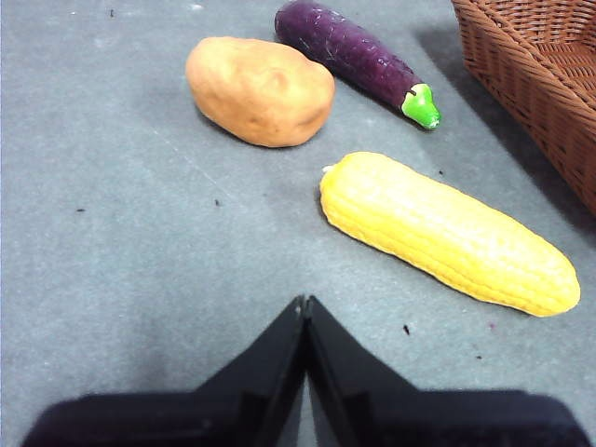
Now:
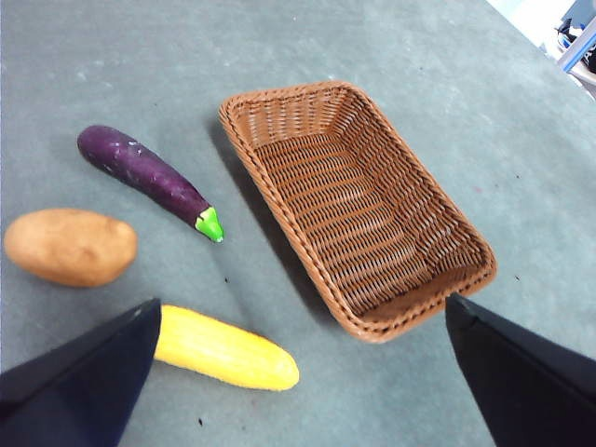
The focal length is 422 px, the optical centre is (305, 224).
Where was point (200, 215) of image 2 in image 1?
[411, 89]
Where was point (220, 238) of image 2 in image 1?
[435, 123]
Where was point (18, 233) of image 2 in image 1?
[203, 46]
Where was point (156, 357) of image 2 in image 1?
[351, 216]
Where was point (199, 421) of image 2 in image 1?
[405, 328]
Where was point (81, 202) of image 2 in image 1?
hidden
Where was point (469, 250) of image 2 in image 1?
out of view
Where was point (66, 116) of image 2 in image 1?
[265, 14]
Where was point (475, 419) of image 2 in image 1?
out of view
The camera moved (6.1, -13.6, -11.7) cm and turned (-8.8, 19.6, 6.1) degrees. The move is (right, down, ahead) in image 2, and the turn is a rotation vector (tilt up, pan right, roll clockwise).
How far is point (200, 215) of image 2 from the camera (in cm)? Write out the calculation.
In image 1: (411, 89)
Lens distortion: small
Corrected for the turn = (411, 89) rotated by (8.8, -19.6, -6.1) degrees = (247, 13)
Shift in y = 13 - 215 = -202 px
Pixels from centre = 13 - 224 = -211 px
Depth = (focal length * move down - pixels from centre * move ahead) / shift = (422 * (-13.6) - (-211) * (-11.7)) / (-202) = (-5739.2 - 2468.7) / (-202) = -8207.9 / (-202) = 40.6 cm
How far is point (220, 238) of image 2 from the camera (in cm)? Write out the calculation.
In image 1: (435, 123)
Lens distortion: small
Corrected for the turn = (435, 123) rotated by (8.8, -19.6, -6.1) degrees = (274, 51)
Shift in y = 51 - 238 = -187 px
Pixels from centre = 51 - 224 = -173 px
Depth = (focal length * move down - pixels from centre * move ahead) / shift = (422 * (-13.6) - (-173) * (-11.7)) / (-187) = (-5739.2 - 2024.1) / (-187) = -7763.3 / (-187) = 41.5 cm
